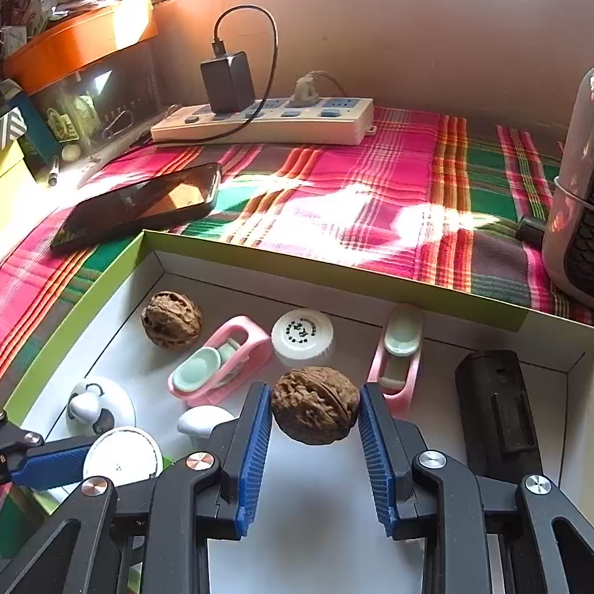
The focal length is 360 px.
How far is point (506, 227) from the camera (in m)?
0.211
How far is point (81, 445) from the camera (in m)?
0.108
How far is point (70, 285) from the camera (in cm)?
22.6
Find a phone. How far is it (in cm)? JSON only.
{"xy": [183, 195], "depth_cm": 25.8}
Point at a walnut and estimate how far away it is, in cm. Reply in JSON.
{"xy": [315, 402], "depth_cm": 10.6}
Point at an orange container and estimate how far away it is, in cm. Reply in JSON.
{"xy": [90, 36], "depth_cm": 29.8}
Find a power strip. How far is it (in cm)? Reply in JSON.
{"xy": [337, 120], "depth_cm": 29.2}
